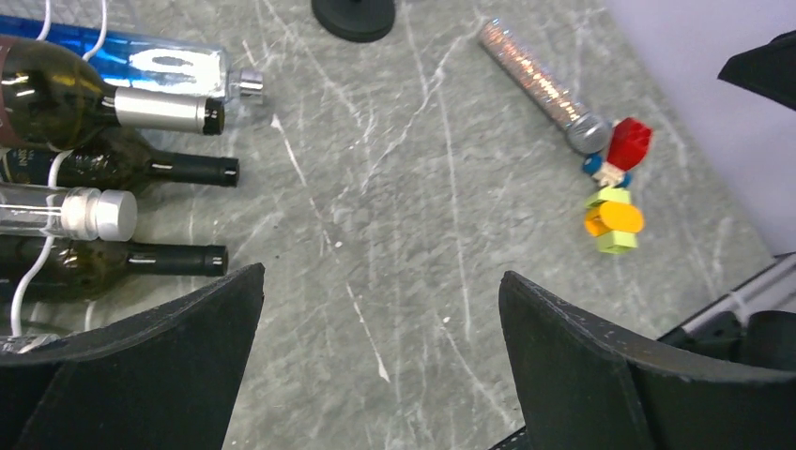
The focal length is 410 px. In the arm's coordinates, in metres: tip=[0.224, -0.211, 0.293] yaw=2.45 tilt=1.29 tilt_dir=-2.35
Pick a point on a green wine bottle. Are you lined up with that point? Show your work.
Green wine bottle: pixel (117, 163)
Going straight down, the gripper lands at: (315, 347)
Offset right in the image ≈ -0.188 m
Offset up in the image ≈ 0.142 m
Image right, in the arm's axes = (cos(yaw), sin(yaw)) = (cos(2.45), sin(2.45)) = (-0.770, 0.638)
Image up, in the arm's axes = (-sin(yaw), cos(yaw)) = (-0.638, -0.770)
Move = offset right × image right + offset up × image up = -0.188 × (-0.770, 0.638) + 0.142 × (-0.638, -0.770) = (0.054, -0.229) m
Target = tip + move = (0.224, -0.211) + (0.054, -0.229) = (0.278, -0.440) m
Length of the move = √(0.054² + (-0.229)²) = 0.235 m
Lined up (within 0.02 m)? 0.235 ≥ 0.02, so no
